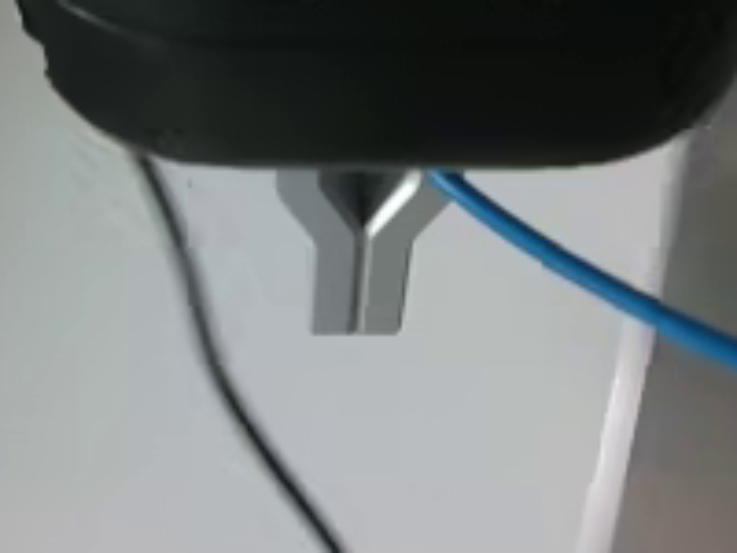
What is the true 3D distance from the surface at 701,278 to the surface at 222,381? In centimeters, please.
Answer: 13.8 cm
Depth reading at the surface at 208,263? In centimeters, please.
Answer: 35.7 cm
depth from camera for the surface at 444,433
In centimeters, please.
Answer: 30.4 cm
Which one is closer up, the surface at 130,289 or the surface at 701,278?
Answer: the surface at 701,278
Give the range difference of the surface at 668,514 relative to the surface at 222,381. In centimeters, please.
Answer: -5.6 cm
